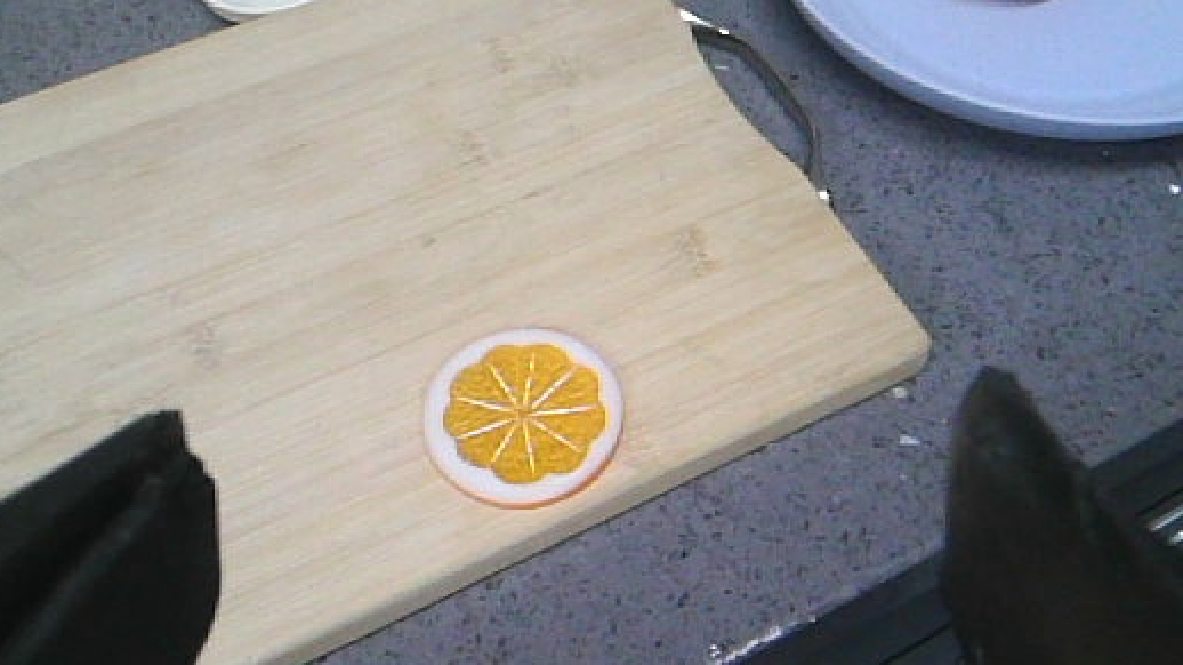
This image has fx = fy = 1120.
**Question:** In camera-relative terms, what left/right, up/down and forward/back movement carries the wooden cutting board seen at <252, 227> to the position of the orange slice seen at <521, 412>? (Unit: metres) Use signs: + is right and up and forward. Format: JSON
**Answer:** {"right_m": 0.094, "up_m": -0.055, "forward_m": -0.050}

**Question:** Is the orange slice narrow enough to go between the gripper's fingers at their full opening of 0.02 m? Format: JSON
**Answer:** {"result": false}

